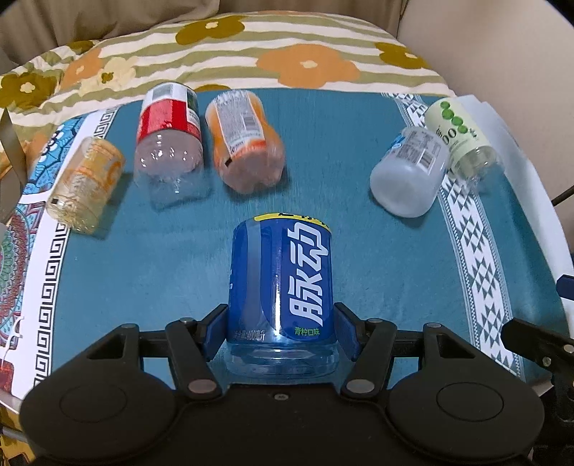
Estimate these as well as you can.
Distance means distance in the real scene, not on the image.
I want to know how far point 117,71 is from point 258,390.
103.9 centimeters.

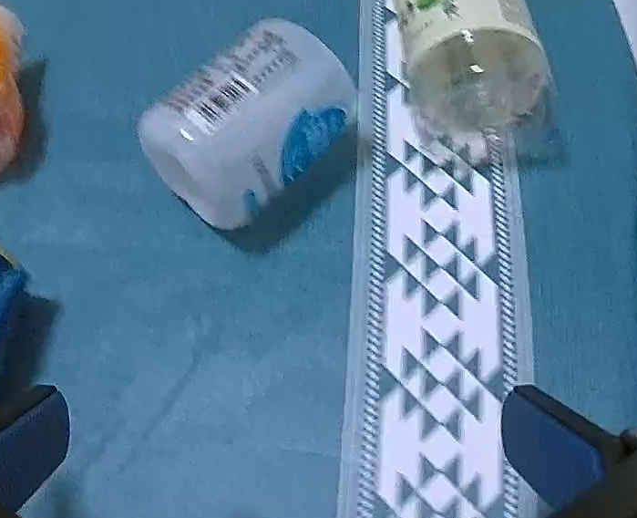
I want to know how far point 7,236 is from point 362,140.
17.2 centimeters.

